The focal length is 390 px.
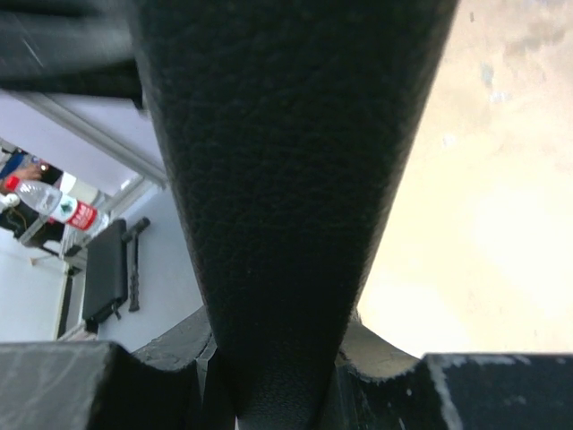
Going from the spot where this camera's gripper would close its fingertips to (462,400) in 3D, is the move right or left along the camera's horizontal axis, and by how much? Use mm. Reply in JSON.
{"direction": "right", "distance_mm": 19}

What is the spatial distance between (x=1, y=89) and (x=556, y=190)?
0.419m

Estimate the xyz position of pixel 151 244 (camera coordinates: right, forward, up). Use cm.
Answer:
(-27.0, 77.2, -5.8)

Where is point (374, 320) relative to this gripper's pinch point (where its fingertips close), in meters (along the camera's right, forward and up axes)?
(0.097, 0.261, -0.082)

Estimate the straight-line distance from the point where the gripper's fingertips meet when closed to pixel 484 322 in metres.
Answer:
0.273

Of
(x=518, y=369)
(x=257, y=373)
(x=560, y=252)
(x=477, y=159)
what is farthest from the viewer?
(x=477, y=159)

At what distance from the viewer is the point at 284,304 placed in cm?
7.2

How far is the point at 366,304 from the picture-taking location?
0.423 metres

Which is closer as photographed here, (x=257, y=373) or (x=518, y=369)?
(x=518, y=369)

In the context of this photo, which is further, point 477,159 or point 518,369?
point 477,159

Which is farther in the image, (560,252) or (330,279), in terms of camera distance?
(560,252)

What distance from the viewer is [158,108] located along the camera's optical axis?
5.3 centimetres

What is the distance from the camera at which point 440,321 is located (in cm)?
36.7

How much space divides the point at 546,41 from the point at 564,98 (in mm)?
87

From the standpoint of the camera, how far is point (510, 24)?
1.545 feet

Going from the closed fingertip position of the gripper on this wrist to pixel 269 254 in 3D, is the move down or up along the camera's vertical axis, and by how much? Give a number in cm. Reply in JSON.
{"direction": "up", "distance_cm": 2.2}

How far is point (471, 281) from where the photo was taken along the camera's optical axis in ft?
1.198

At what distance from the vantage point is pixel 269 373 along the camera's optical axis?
86mm

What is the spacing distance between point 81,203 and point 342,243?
3.220ft

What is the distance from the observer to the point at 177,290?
2.110 ft

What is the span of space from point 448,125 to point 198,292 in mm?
427

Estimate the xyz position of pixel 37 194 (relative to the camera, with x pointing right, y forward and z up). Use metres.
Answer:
(-0.555, 0.847, 0.045)

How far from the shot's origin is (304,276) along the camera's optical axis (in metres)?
0.068

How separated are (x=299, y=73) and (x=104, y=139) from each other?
2.616 ft

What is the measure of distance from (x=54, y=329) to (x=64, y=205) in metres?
2.243

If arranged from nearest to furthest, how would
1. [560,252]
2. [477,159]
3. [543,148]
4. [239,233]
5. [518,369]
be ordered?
[518,369] → [239,233] → [560,252] → [543,148] → [477,159]

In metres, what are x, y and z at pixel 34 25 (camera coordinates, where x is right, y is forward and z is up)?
(-0.110, 0.167, 0.083)
